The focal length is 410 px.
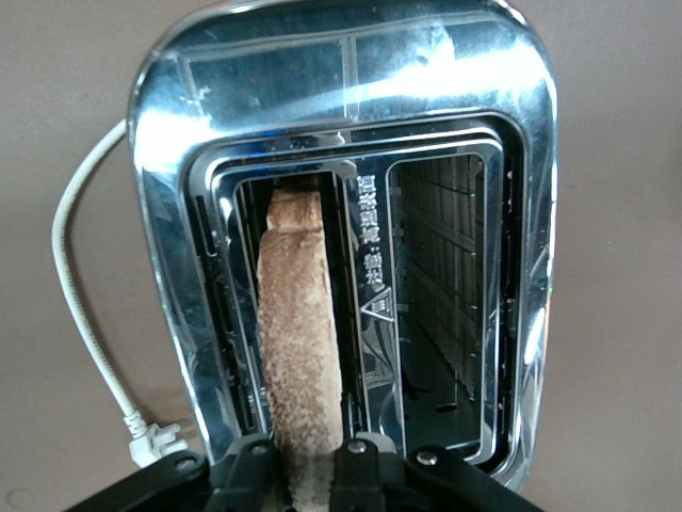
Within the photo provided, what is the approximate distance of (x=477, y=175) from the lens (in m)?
0.15

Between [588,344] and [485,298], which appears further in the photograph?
[588,344]

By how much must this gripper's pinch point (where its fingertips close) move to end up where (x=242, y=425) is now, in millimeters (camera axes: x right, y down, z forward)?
(-31, 4, 3)

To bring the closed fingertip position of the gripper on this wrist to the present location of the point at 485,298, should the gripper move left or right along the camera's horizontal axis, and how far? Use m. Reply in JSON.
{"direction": "right", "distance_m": 0.067}

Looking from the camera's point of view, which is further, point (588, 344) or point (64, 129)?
point (588, 344)

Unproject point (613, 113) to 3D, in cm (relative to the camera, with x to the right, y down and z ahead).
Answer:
(22.5, -12.3, 34.2)

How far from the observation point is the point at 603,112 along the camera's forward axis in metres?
0.34

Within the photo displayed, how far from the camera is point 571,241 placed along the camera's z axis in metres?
0.37

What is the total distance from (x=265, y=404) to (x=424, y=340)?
122 millimetres

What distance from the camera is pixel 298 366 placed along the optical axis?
0.11 metres

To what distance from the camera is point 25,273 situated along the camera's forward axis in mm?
304

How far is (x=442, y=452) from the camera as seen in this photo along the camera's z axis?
0.11 metres

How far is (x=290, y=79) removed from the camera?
12.6cm

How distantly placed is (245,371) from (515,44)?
0.493ft

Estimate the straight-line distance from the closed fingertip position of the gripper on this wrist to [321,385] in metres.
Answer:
0.06

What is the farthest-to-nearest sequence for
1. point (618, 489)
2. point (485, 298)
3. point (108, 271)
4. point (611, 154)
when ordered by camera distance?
point (618, 489)
point (611, 154)
point (108, 271)
point (485, 298)

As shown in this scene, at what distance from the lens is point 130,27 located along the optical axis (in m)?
0.27

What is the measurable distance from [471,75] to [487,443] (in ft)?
0.52

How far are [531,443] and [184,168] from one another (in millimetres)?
194

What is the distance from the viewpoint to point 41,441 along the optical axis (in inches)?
13.72

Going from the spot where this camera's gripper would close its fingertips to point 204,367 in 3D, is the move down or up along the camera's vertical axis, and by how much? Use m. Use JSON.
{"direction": "up", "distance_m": 0.022}

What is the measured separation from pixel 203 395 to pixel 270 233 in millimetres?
76

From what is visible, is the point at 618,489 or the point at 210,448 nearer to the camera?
the point at 210,448

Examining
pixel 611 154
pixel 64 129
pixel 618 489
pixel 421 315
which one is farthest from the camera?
pixel 618 489

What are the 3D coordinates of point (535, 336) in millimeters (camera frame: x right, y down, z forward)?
(80, 32, 173)

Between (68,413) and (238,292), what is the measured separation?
0.30 meters

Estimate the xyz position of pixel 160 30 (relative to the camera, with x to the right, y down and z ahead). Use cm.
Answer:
(-12.2, -15.2, 27.0)
